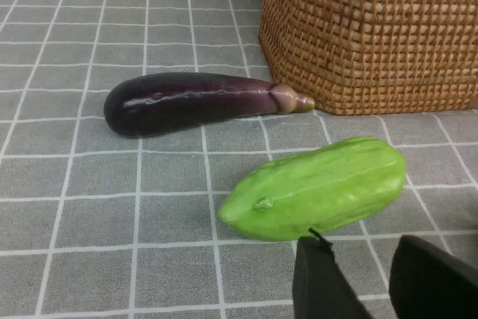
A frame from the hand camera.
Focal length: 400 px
real length of the gourd? Report lengths in mm.
116 mm
The tabletop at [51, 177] and the basket at [375, 53]: distance? Report lengths in mm.
251 mm
Find the depth of the tabletop. Report lengths in mm.
271 mm
